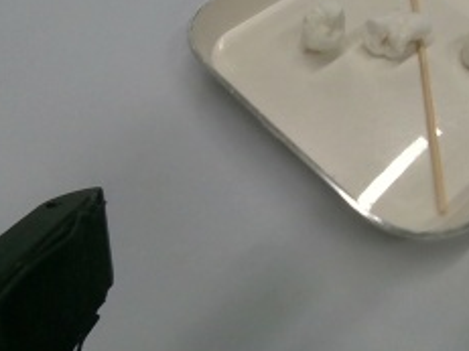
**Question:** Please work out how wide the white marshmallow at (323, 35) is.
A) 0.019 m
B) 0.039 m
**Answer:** A

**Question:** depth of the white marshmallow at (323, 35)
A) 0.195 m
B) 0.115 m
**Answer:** A

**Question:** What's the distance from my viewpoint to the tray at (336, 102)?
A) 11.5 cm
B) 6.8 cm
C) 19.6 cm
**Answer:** C

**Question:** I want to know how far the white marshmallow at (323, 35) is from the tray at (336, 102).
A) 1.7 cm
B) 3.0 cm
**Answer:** B

